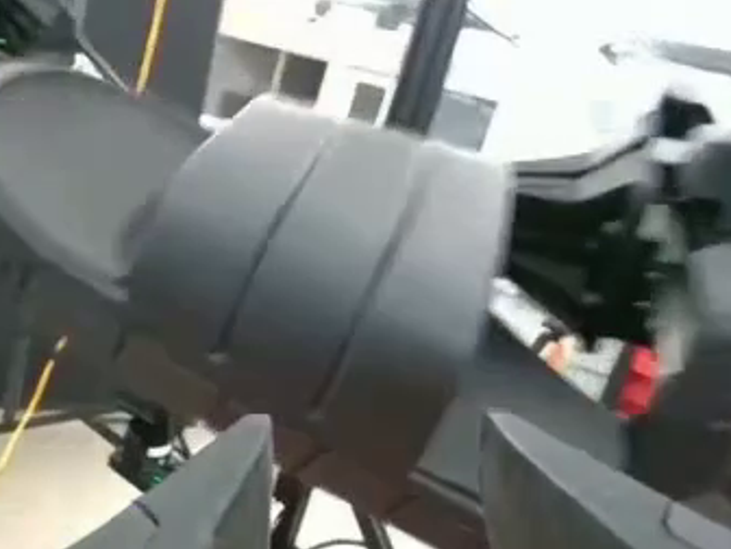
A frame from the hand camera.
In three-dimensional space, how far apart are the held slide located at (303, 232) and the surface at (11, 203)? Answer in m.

About 0.073 meters.

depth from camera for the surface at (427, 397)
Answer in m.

About 0.166 meters.

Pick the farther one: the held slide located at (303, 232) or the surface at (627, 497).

The held slide located at (303, 232).

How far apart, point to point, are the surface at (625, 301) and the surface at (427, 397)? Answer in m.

About 0.090 meters.

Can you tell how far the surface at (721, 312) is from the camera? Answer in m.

About 0.161 meters.

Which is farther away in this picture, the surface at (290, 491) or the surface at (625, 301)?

The surface at (290, 491).

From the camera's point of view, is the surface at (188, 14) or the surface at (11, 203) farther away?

The surface at (188, 14).

